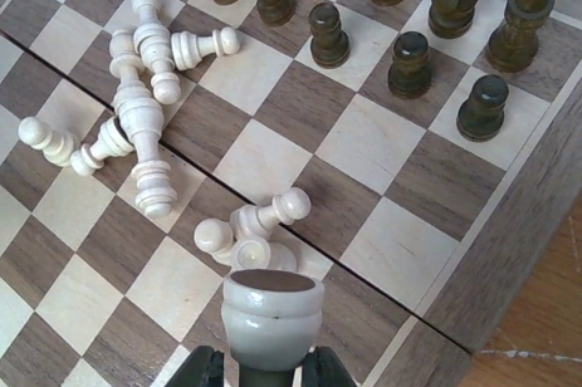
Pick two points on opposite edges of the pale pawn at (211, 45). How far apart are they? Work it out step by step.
Physical size ≈ 2.7 cm
Edges: (172, 52), (238, 41)
Size in pixels = √((238 - 172)² + (52 - 41)²) = 67 px
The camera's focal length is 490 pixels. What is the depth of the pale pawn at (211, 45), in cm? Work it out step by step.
Depth = focal length × physical size / size in pixels = 490 × 2.7 / 67 = 19.7 cm
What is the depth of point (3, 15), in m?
0.252
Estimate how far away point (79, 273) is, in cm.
20.4
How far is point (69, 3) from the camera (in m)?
0.242
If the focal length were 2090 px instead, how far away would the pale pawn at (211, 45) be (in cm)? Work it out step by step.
Depth = focal length × physical size / size in pixels = 2090 × 2.7 / 67 = 84.2 cm
